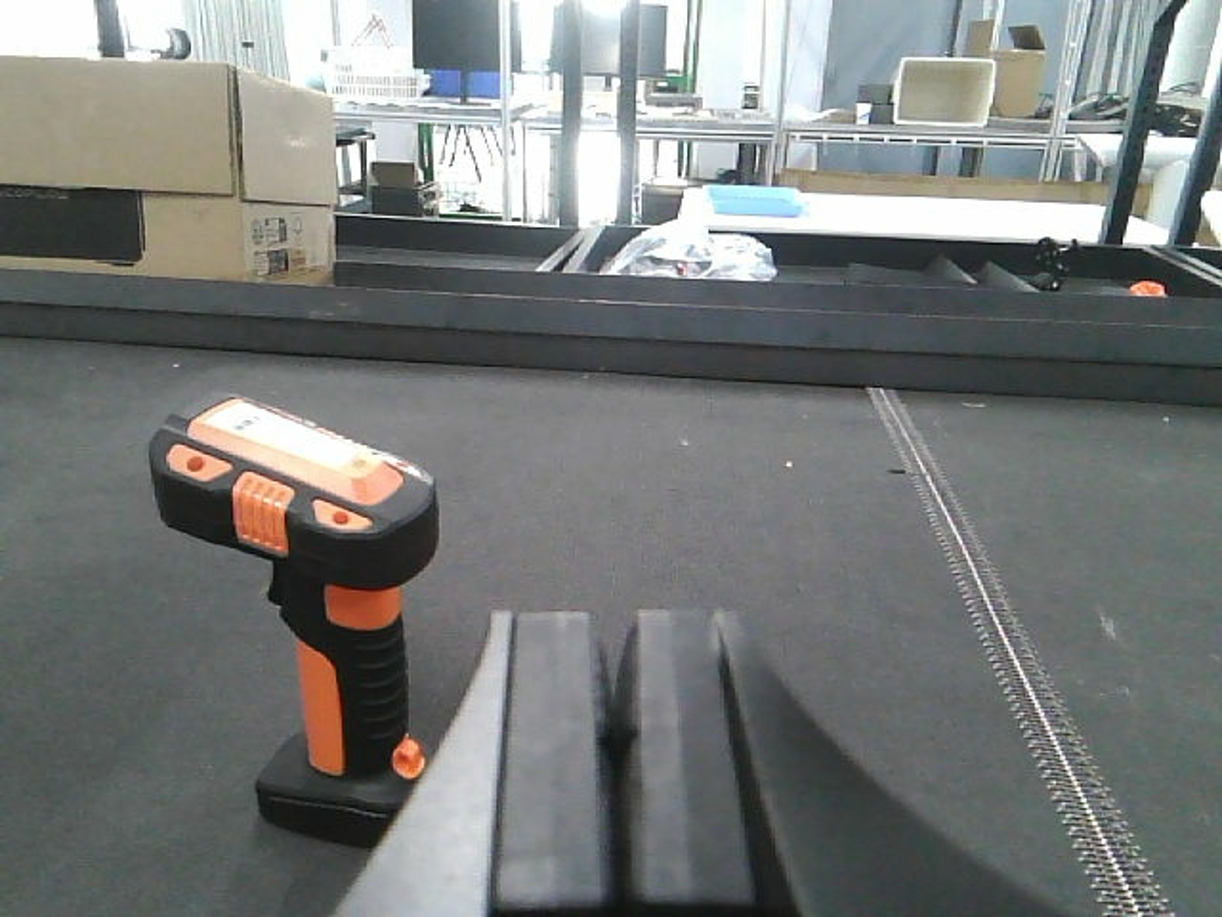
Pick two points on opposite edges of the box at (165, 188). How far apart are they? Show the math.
Actual span: about 21.2 cm
Endpoints: (163, 274), (169, 62)
Span in the image = sqrt((169 - 163)^2 + (274 - 62)^2) = 212 px
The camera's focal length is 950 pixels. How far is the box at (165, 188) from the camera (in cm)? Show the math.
Distance from the camera = focal length * actual span / span in the image = 950 * 21.2 / 212 = 95.0 cm
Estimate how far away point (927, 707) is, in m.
0.498
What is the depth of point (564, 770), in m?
0.089
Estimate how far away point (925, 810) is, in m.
0.432
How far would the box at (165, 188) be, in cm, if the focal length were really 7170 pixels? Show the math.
Distance from the camera = focal length * actual span / span in the image = 7170 * 21.2 / 212 = 717.0 cm
